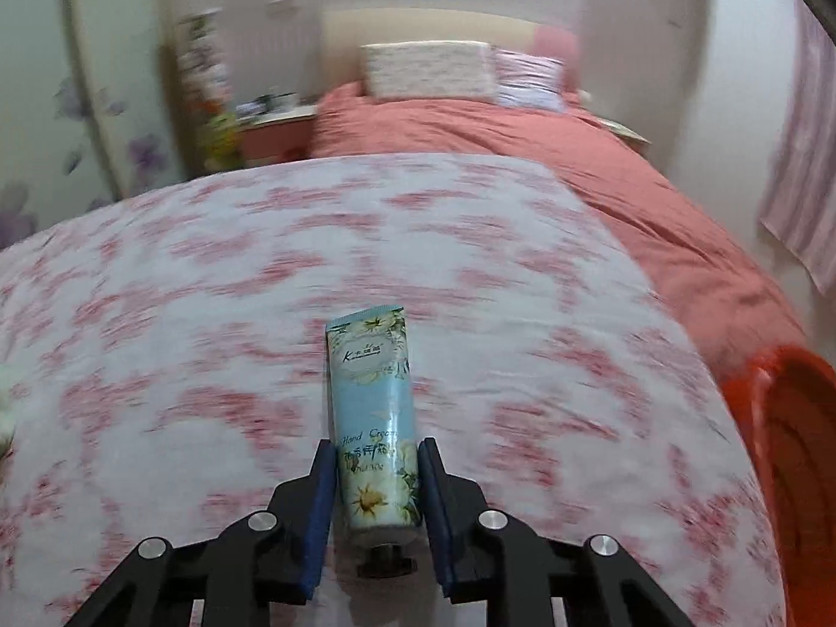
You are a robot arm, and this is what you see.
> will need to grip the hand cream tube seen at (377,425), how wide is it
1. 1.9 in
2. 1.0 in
2
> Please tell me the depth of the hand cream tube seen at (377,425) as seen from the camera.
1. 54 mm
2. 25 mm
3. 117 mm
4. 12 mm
3
